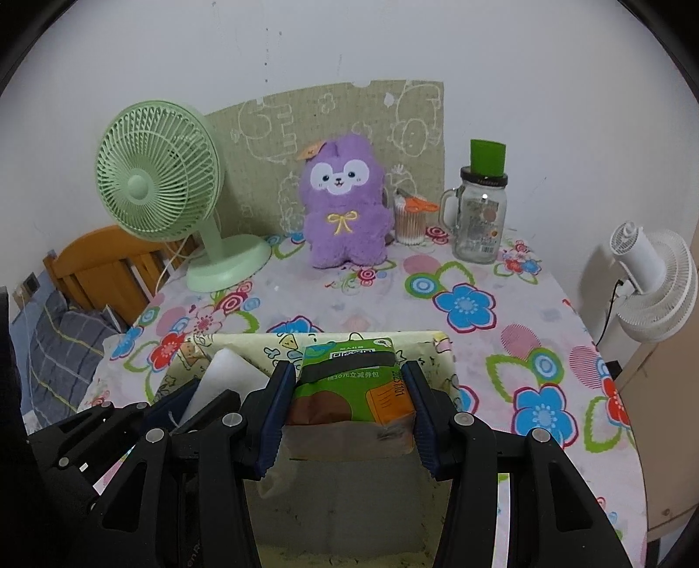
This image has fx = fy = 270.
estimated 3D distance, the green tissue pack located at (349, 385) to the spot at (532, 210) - 56.3 cm
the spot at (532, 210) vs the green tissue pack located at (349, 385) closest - the green tissue pack located at (349, 385)
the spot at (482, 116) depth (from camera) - 35.1 cm
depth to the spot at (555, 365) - 22.8 cm
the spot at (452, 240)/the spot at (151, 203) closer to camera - the spot at (151, 203)
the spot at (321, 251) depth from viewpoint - 39.7 cm
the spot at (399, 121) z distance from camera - 38.3 cm
